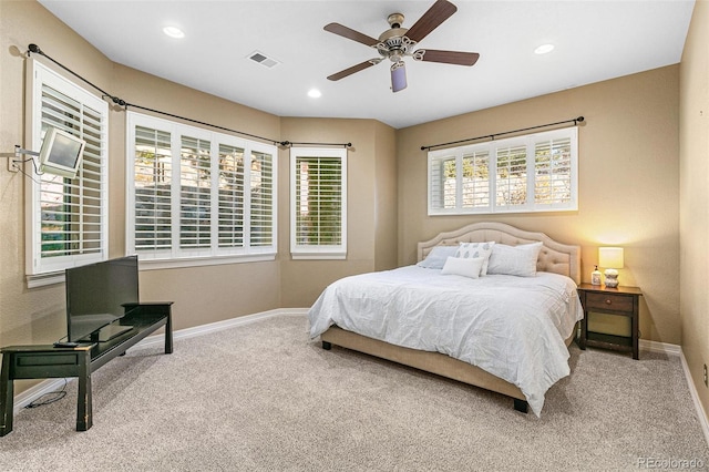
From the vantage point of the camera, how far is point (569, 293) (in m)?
3.26

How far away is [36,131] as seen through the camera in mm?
2508

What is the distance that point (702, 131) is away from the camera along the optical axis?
226 centimetres

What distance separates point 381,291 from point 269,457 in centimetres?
161

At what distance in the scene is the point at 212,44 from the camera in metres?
3.12

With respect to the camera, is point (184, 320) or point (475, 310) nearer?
point (475, 310)

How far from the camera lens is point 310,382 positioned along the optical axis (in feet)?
9.11

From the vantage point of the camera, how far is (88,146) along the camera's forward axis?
10.1 ft

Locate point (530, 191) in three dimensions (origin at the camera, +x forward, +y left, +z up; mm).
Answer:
(4379, -2302, 588)

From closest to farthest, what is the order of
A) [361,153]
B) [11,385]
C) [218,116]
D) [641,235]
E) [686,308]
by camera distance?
[11,385] → [686,308] → [641,235] → [218,116] → [361,153]

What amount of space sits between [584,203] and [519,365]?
8.91 feet

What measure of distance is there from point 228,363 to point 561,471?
2713mm

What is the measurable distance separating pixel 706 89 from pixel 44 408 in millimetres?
5015

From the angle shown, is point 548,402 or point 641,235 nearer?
point 548,402

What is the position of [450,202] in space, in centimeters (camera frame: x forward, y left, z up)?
(513, -147, 52)

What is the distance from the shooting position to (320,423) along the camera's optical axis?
7.17ft

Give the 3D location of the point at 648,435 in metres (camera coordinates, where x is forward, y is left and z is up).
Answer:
(2.02, -1.78, -1.21)

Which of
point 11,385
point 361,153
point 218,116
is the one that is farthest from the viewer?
point 361,153

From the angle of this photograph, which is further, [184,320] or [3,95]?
[184,320]

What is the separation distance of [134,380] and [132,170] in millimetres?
2137

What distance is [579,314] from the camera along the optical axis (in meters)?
3.46

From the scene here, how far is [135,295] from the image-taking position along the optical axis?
10.7 ft

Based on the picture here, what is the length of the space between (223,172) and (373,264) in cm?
252
